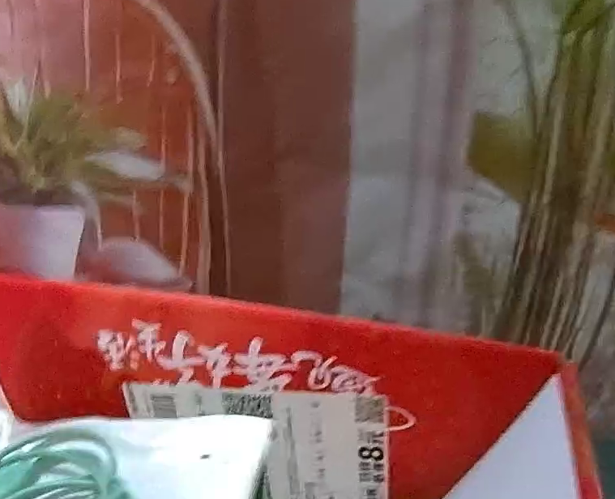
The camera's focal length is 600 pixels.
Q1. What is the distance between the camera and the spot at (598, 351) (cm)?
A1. Looks like 48.9 centimeters.

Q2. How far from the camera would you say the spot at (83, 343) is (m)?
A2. Somewhere near 0.287 meters.

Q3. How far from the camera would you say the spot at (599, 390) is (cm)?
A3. Roughly 49.9 centimeters from the viewpoint.

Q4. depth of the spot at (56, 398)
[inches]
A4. Roughly 12.0 inches from the viewpoint.

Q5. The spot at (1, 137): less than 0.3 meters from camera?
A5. No

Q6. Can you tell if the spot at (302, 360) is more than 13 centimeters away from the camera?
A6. Yes

